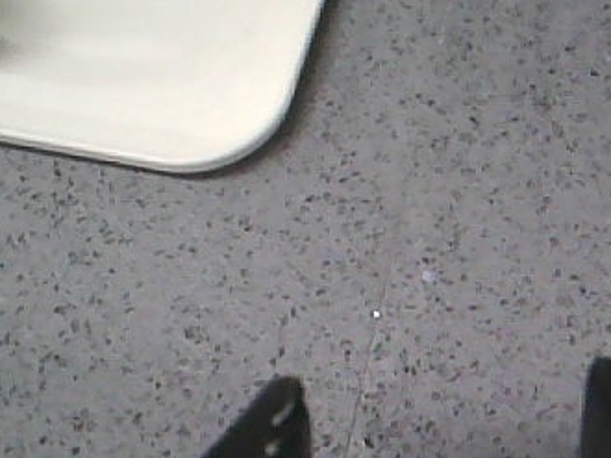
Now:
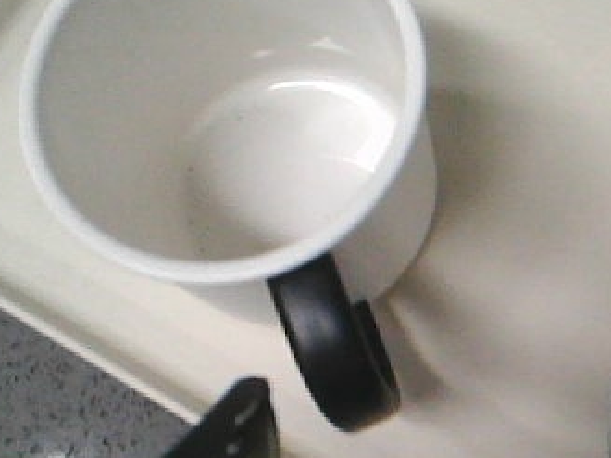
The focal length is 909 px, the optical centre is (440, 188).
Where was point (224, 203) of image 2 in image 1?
out of view
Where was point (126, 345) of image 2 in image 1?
out of view
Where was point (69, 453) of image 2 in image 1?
out of view
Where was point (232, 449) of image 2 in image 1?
on the gripper
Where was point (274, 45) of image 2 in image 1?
out of view
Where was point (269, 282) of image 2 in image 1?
out of view
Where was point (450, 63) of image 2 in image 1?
out of view
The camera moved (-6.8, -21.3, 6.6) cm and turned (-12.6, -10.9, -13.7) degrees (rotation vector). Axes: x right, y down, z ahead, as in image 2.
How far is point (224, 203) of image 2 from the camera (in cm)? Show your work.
Match in image 1: out of view, so can't triangulate
Depth ≈ 29.1 cm
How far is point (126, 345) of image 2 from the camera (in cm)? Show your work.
Match in image 1: out of view, so can't triangulate
Depth ≈ 27.8 cm
